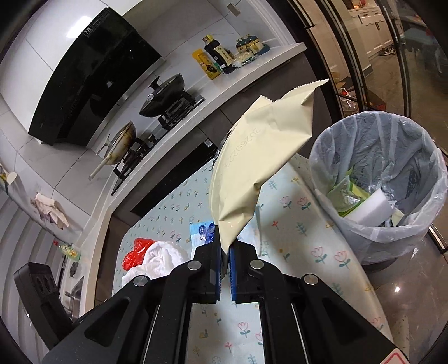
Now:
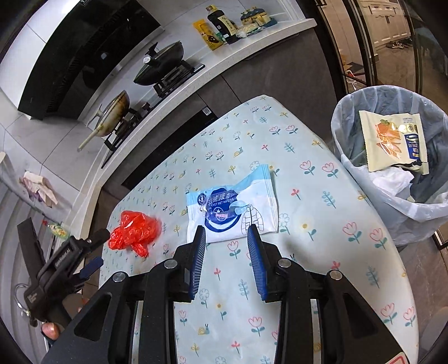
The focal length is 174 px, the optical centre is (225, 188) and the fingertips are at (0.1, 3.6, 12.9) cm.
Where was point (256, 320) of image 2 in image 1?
[243, 324]
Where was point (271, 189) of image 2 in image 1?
[256, 221]
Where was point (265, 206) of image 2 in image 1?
[249, 236]
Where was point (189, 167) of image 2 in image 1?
[192, 200]
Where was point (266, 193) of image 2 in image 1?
[251, 225]
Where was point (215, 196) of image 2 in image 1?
[212, 228]
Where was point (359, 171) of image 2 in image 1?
[328, 203]
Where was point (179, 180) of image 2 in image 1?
[184, 211]
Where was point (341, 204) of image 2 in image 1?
[311, 232]
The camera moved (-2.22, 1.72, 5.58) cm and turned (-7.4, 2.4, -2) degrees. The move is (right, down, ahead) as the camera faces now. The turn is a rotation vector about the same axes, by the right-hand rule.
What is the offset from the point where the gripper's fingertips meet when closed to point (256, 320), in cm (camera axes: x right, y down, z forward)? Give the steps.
Match in image 1: (243, 324)
Lens distortion: too large to triangulate
Depth ≈ 14.1 cm
Right of the camera ≈ 3.2 cm
Down from the camera ≈ 13.8 cm
From the fingertips = (right, down, depth) - fingertips = (3.2, 13.8, 14.1) - (0.1, 3.6, 12.9) = (3.1, 10.2, 1.2) cm
Between the fingers? no
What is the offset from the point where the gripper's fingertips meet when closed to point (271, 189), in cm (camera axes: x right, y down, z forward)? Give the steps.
Match in image 1: (256, 221)
Lens distortion: small
Corrected for the turn = (256, 221) rotated by (7.4, -2.4, 2) degrees = (247, 199)
Parallax in x = 247 - 271 = -24 px
Pixels from centre = 247 - 225 = 22 px
Depth = (focal length * move right - pixels from centre * move ahead) / parallax = (174 * (-2.22) - 22 * 5.58) / (-24) = (-386.28 - 122.76) / (-24) = -509.04 / (-24) = 21.2 cm
Right of the camera ≈ 5.8 cm
Down from the camera ≈ 0.1 cm
From the fingertips = (right, down, depth) - fingertips = (5.8, 0.1, 21.2) - (0.1, 3.6, 12.9) = (5.7, -3.5, 8.3) cm
Between the fingers? no
